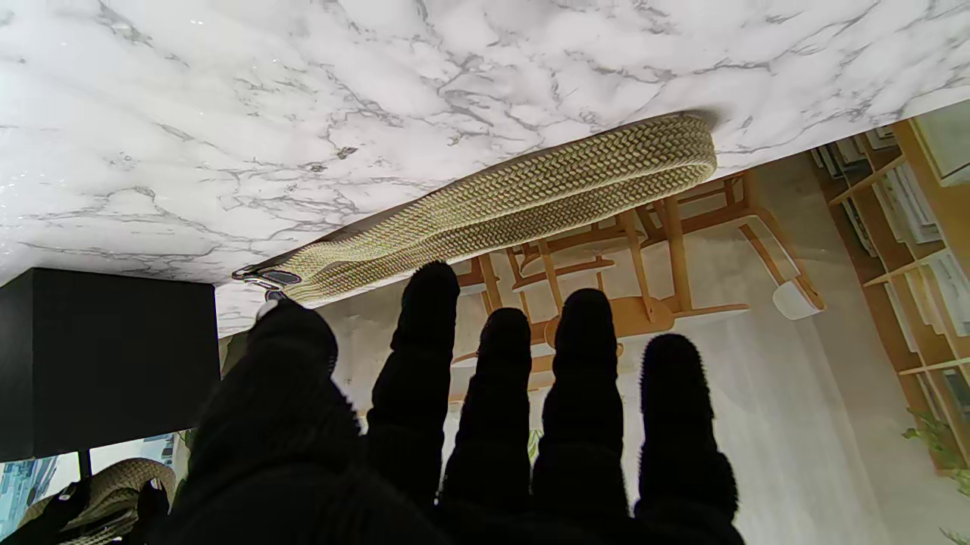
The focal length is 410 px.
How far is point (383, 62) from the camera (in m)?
0.177
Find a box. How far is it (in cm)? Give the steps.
Pixel: (107, 356)
Opposite edges: (110, 275), (110, 443)
Size in pixels = 443 − 275 = 168 px
Actual size ≈ 14.3 cm
Depth = focal length × actual size ÷ size in pixels = 410 × 14.3 ÷ 168 = 34.9 cm
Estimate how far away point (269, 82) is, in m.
0.177
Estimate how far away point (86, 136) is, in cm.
18.8
